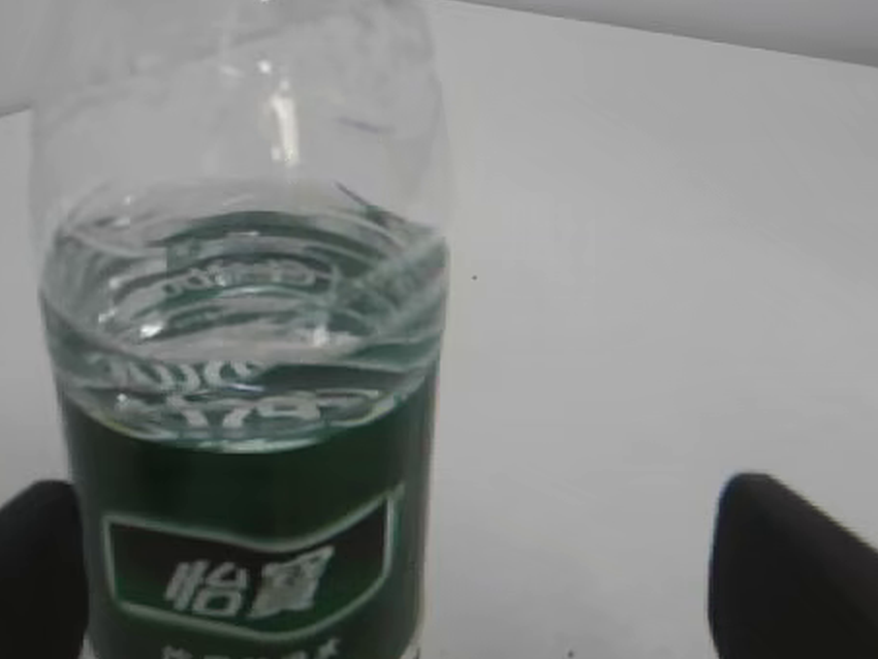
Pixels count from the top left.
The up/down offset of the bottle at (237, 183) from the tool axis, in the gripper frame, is 35 millimeters down.
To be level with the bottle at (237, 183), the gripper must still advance 288 millimeters.
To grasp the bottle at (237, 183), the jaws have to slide left.
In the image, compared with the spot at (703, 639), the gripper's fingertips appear higher.
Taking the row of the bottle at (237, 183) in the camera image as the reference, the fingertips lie below it.
